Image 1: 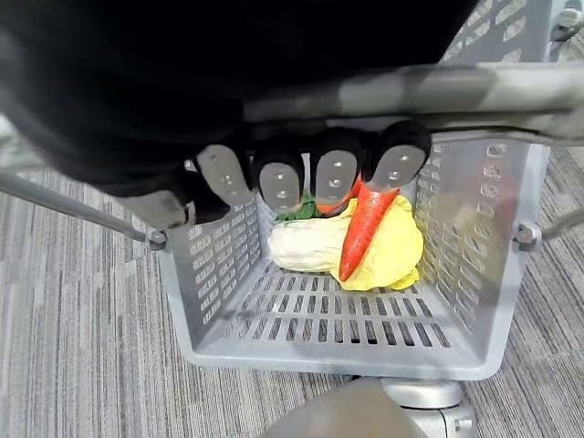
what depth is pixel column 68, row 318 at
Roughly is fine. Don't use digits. seventy-six centimetres
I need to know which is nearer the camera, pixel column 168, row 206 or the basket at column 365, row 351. pixel column 168, row 206
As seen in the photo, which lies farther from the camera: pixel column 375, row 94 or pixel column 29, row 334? pixel column 29, row 334
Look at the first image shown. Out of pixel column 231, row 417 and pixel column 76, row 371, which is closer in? pixel column 231, row 417
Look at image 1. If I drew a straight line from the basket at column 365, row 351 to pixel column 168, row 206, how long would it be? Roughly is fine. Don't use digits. twenty-one centimetres
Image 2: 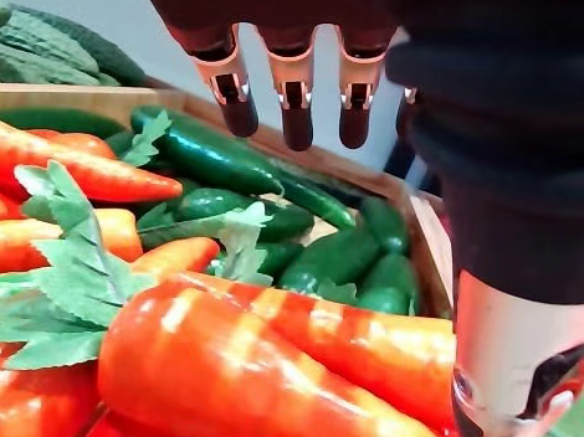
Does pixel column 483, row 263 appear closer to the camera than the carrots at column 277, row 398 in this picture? yes
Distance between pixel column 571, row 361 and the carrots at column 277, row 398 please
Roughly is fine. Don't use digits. eight centimetres
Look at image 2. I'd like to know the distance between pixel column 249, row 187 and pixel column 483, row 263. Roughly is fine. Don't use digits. twenty-eight centimetres
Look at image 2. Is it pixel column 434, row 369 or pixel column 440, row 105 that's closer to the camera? pixel column 440, row 105
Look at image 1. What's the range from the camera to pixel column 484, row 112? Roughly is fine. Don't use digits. seven centimetres
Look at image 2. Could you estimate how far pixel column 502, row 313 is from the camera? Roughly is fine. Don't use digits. six centimetres
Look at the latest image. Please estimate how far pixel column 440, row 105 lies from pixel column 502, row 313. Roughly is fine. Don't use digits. four centimetres
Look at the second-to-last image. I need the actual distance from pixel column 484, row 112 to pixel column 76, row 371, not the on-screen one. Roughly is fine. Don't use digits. ninety-four centimetres
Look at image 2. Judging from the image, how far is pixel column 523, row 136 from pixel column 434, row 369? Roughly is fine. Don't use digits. ten centimetres
